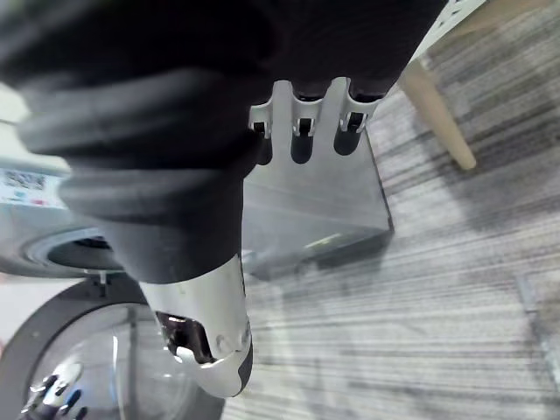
The distance of the surface at (503, 203) from the surface at (543, 263) is about 113 mm.
From the viewpoint of this photo, the surface at (429, 73) is 557 mm away.
Depth comparison of the surface at (503, 203) and the surface at (409, 407): the farther is the surface at (409, 407).
